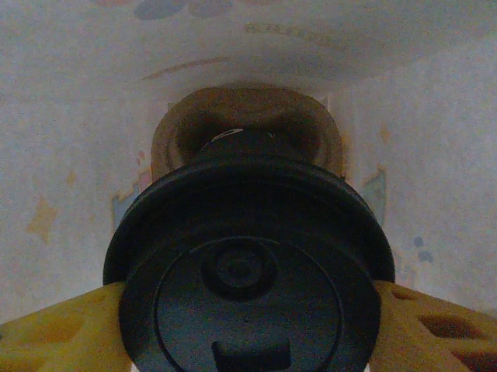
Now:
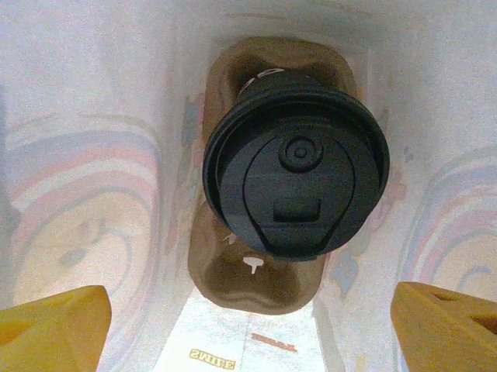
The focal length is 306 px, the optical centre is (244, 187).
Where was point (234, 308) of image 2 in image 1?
out of view
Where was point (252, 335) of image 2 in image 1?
out of view
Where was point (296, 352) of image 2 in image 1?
out of view
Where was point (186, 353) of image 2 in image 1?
out of view
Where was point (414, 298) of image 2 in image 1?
on the gripper
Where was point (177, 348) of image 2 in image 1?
out of view
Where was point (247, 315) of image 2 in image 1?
out of view
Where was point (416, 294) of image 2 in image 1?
on the gripper
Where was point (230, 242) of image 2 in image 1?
hidden
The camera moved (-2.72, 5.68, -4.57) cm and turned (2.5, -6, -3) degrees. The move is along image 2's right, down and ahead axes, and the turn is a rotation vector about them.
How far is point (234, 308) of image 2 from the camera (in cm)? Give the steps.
Match in image 1: out of view, so can't triangulate
Depth: about 25.6 cm
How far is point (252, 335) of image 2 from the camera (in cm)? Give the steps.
Match in image 1: out of view, so can't triangulate
Depth: about 23.2 cm
